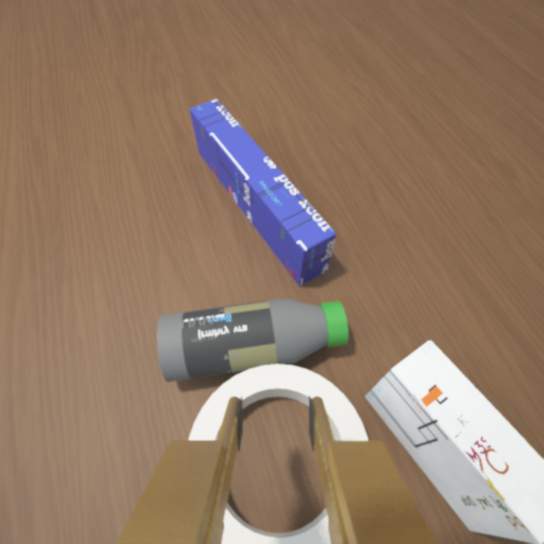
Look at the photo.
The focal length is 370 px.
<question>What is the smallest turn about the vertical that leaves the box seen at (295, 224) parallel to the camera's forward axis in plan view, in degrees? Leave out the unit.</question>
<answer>32</answer>
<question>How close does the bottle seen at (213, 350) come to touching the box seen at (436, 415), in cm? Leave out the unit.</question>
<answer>3.2</answer>
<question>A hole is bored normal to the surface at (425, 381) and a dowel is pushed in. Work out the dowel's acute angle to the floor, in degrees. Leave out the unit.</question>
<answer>90</answer>
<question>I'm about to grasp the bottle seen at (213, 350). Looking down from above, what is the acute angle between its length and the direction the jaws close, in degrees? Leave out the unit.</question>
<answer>9</answer>
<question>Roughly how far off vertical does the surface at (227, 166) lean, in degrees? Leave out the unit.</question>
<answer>1</answer>
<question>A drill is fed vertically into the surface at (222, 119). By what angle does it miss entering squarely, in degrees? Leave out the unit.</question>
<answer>0</answer>
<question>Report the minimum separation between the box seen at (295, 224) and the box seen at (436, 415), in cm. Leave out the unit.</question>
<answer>9.3</answer>
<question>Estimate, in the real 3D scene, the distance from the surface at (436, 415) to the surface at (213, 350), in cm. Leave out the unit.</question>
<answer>12.7</answer>
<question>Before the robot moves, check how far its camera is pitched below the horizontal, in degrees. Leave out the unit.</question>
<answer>59</answer>
